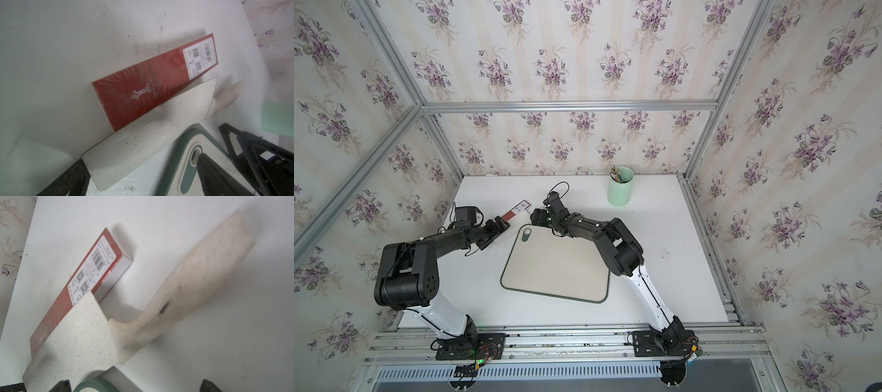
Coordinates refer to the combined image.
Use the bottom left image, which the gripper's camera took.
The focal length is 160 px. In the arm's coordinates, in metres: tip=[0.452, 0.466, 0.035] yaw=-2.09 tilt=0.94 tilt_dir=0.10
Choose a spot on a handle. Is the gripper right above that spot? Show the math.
Handle: pixel (198, 275)
Spot straight below the gripper: (155, 382)
Offset right in the image ≈ 0.039 m
Offset up in the image ≈ 0.065 m
Image right, in the arm's axes = (cos(yaw), sin(yaw)) = (cos(-2.09), sin(-2.09)) = (-0.496, -0.868)
Image up, in the arm's axes = (-sin(yaw), cos(yaw)) = (0.868, -0.496)
Move = offset right × image right + offset up × image up = 0.039 × (-0.496, -0.868) + 0.065 × (0.868, -0.496) = (0.037, -0.066) m
Goal = tip + move = (0.452, 0.466) + (0.037, -0.066) = (0.489, 0.400) m
Length of the move = √(0.037² + (-0.066)²) = 0.076 m
Lined up (within 0.02 m)? 0.076 ≥ 0.02, so no
